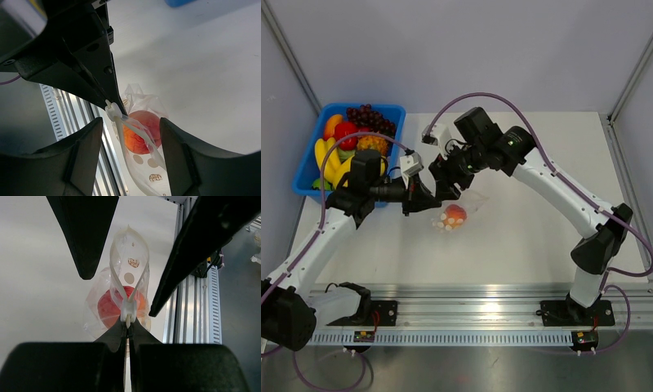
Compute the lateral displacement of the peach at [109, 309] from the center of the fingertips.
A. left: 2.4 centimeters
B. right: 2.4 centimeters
A.
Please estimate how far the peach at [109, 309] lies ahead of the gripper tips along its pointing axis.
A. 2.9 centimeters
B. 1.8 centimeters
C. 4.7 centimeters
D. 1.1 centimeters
A.
